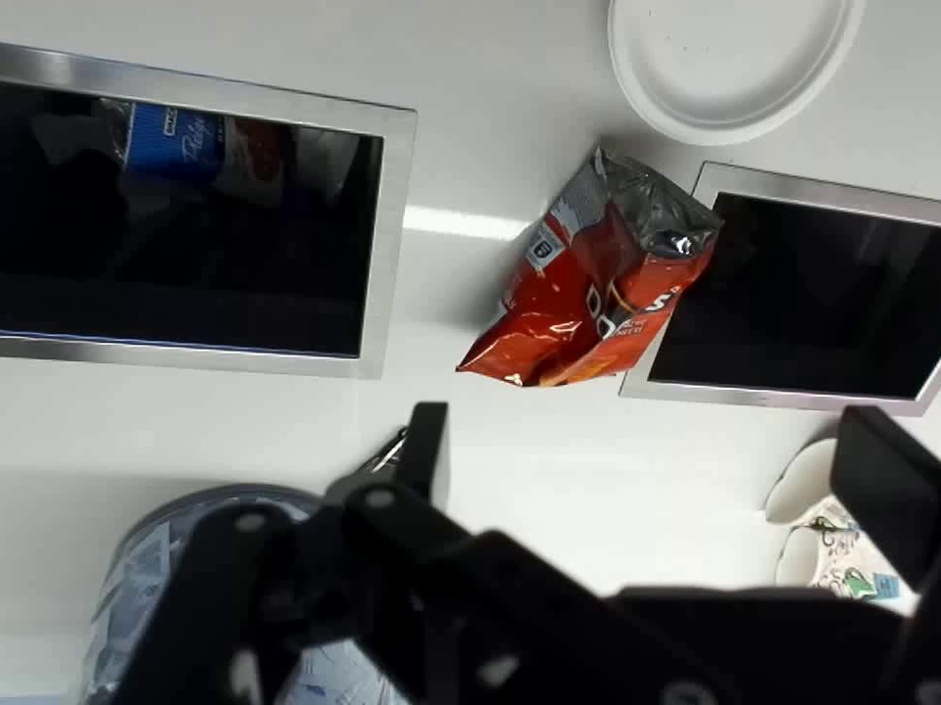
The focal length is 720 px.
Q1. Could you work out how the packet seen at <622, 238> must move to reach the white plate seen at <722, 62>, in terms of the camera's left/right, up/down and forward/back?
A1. 6.3 cm right; 10.8 cm up; 2.9 cm forward

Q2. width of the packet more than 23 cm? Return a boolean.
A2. False

